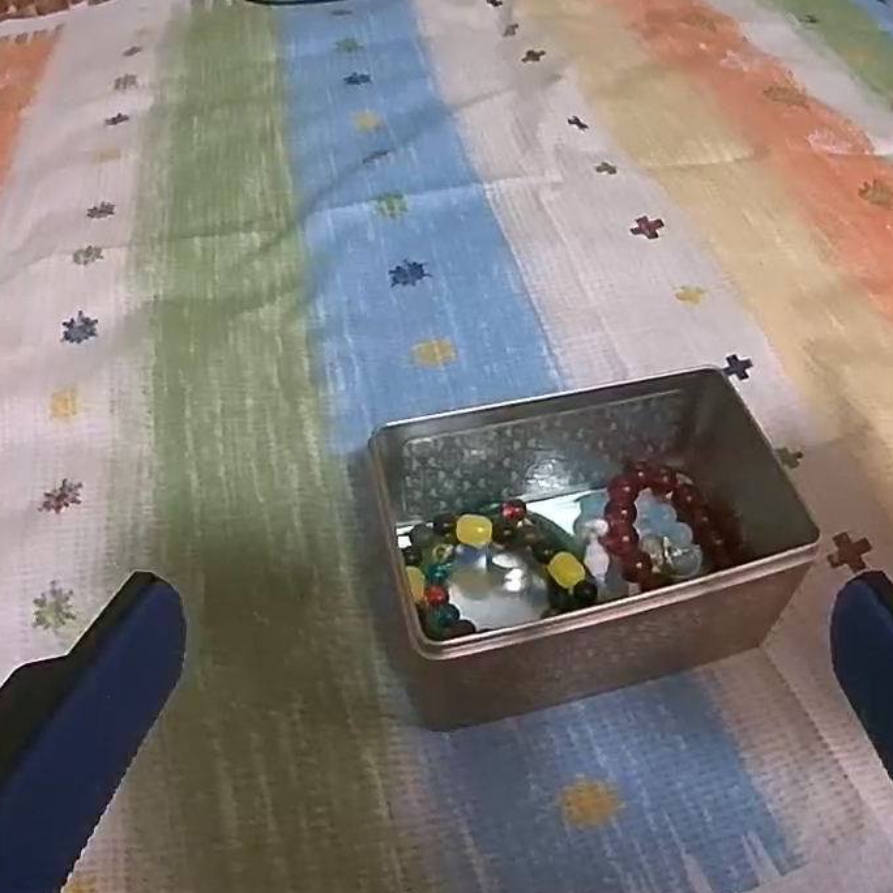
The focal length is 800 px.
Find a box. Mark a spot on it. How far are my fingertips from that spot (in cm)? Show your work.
Where the fingertips would meet: pixel (504, 569), depth: about 13.1 cm
Box: pixel (560, 444), depth: about 31.8 cm
Forward = object depth - fingertip depth = 31.8 - 13.1 = 18.7 cm
Right of the fingertips: about 2.2 cm
Down from the fingertips: about -0.1 cm
Total distance = sqrt(forward^2 + right^2 + down^2) = sqrt(18.7^2 + 2.2^2 + (-0.1)^2) = 18.8 cm
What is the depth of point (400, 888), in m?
0.22
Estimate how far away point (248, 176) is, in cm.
49.7
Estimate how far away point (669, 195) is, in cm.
49.1
